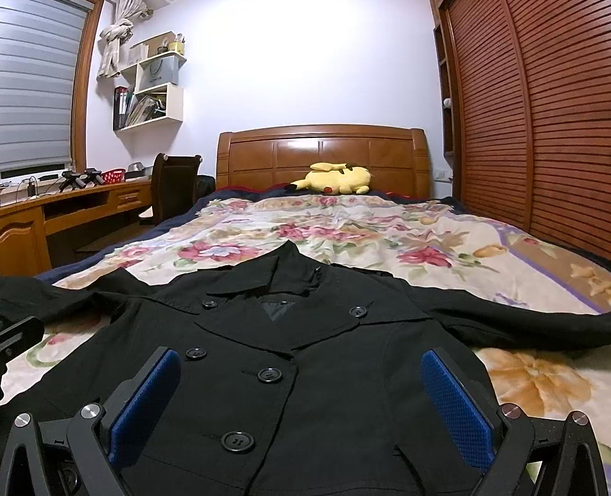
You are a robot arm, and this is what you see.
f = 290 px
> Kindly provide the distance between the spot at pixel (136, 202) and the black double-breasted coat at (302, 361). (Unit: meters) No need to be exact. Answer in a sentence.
That's roughly 1.6 m.
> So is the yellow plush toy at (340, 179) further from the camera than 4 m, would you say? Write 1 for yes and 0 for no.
0
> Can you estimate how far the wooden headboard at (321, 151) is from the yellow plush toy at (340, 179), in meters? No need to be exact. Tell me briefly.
0.3 m or so.
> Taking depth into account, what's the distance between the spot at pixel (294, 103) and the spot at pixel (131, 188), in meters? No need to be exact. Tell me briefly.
Looks like 1.1 m.
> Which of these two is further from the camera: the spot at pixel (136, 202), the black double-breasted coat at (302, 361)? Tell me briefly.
The spot at pixel (136, 202), by depth.
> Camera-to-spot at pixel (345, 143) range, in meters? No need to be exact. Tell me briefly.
Approximately 1.7 m.
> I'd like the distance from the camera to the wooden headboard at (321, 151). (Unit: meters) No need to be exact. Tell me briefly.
1.7 m or so.
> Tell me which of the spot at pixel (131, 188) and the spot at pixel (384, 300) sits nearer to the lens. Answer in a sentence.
The closer one is the spot at pixel (384, 300).
